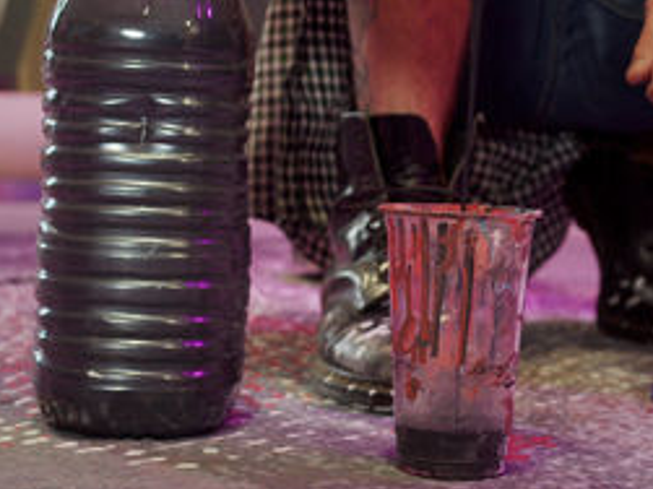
Q1. With the glass cup located at 456,331 as zero, what's the depth of pixel 630,292?
A1. Approximately 0.6 meters.

Q2. how far behind the large plastic jug located at 144,178, depth-wise, is pixel 560,71?
A2. Approximately 0.4 meters.

Q3. camera to the black boot located at 365,253 distance pls
A3. Approximately 1.4 meters.

Q4. Estimate the true distance between the glass cup located at 456,331 and the large plastic jug located at 144,178.
A4. Approximately 0.2 meters.

